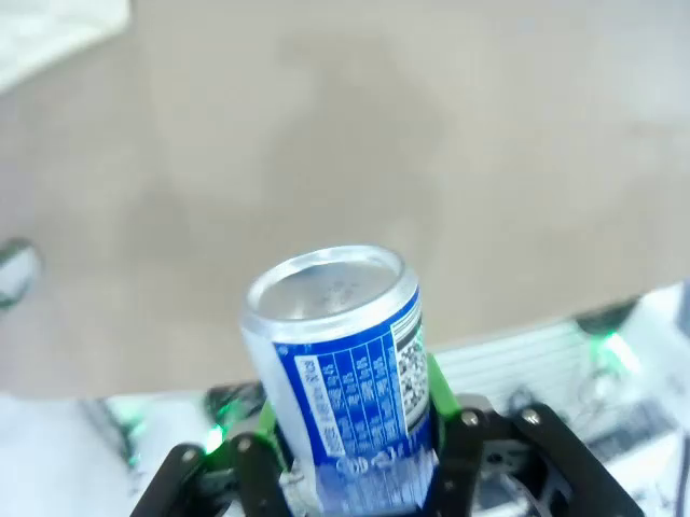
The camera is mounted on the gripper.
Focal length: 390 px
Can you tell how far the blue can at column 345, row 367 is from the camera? About 0.093 m from the camera.
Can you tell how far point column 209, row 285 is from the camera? About 0.333 m from the camera.
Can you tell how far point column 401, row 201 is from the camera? About 0.314 m from the camera.
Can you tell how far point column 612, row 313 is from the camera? About 0.549 m from the camera.
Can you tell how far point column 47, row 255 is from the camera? About 0.302 m from the camera.
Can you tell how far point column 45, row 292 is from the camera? About 0.318 m from the camera.
